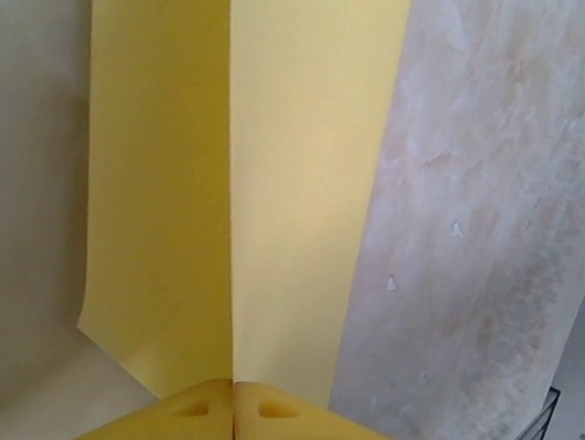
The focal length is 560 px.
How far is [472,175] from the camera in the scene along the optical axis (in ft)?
0.782

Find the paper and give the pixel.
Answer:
(253, 116)

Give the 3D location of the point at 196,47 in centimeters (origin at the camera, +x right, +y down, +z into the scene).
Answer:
(-1.3, -2.3, 7.3)

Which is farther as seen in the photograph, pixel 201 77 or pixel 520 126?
pixel 520 126

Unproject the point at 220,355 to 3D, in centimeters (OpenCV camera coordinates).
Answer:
(-1.1, 2.1, 8.6)

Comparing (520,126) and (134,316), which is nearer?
(134,316)

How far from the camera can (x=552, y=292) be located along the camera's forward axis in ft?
1.535

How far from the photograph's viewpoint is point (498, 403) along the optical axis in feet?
1.436

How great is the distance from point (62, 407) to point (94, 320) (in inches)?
0.85

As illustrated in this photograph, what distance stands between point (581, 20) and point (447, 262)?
0.479 feet

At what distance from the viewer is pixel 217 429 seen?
0.244 ft

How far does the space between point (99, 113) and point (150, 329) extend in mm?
35

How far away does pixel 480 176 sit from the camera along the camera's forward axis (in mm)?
245

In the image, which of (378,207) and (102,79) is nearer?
(102,79)

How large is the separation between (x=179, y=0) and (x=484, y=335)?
30.7 centimetres

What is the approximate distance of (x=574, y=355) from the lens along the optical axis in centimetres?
69.3

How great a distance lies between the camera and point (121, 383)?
0.114 metres

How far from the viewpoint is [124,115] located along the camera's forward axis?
3.17 inches
